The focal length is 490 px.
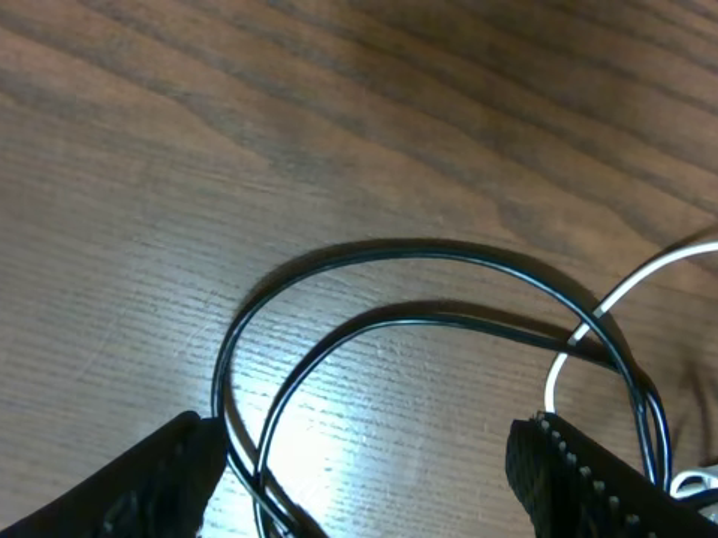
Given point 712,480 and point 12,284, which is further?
point 712,480

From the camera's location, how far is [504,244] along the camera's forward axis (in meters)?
0.170

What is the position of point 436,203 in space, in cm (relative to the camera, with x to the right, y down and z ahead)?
(2.6, -2.2, 16.6)

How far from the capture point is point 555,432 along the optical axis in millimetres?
85

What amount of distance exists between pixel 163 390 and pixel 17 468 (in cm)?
6.8

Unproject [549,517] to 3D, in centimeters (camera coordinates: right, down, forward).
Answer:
(3.4, 4.4, 8.5)

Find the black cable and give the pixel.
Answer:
(410, 250)

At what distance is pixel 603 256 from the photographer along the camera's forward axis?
0.172 m

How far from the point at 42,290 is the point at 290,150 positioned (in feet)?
0.330

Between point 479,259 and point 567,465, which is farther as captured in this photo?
point 479,259

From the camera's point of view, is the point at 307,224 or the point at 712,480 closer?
the point at 307,224

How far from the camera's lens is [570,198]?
166mm

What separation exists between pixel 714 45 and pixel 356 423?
0.180 metres

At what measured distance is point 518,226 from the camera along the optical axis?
0.553ft

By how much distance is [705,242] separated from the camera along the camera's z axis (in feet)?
0.561

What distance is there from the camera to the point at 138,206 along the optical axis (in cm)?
16.5

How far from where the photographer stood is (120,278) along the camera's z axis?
0.171 metres

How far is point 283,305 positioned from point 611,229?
0.119 m
